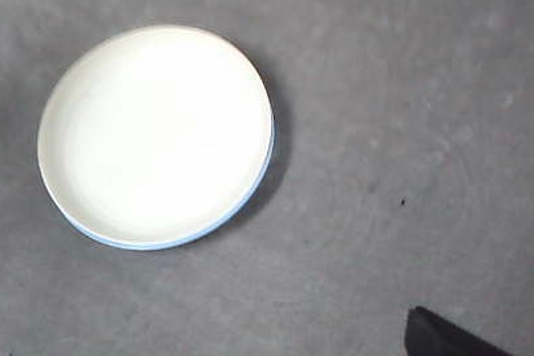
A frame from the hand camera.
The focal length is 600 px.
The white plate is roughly 20.2 centimeters across.
